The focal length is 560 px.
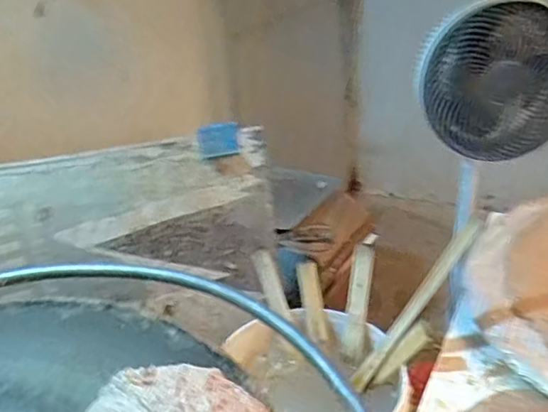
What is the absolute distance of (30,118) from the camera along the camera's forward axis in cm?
110.3

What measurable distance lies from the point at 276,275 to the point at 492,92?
1.701 ft

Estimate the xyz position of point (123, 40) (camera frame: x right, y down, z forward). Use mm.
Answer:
(-342, -376, 1279)

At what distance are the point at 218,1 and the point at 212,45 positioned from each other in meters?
0.123

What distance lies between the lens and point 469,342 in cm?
85.9

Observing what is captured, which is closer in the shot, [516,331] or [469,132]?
[516,331]

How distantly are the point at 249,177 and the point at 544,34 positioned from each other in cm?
57.9

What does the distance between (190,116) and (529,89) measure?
0.847 m

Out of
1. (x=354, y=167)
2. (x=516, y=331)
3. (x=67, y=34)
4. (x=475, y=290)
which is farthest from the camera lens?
(x=354, y=167)

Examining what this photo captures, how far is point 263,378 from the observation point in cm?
90.1

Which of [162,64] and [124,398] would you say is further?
[162,64]

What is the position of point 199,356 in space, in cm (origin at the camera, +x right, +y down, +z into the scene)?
(-8.0, 16.2, 60.2)

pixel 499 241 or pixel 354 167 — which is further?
pixel 354 167

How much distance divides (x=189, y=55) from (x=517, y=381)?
44.16 inches

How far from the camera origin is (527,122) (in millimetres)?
1042

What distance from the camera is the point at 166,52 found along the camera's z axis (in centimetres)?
141.0

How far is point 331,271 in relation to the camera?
145.0 centimetres

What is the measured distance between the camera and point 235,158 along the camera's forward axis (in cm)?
98.3

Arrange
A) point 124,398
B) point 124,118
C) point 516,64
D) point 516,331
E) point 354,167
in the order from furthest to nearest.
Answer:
point 354,167 > point 124,118 > point 516,64 > point 516,331 > point 124,398

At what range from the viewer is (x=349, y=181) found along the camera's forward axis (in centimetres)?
279.2

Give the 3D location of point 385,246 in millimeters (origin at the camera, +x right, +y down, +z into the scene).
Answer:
(468, 172, 2365)

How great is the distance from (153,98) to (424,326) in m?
0.898

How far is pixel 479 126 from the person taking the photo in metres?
1.045
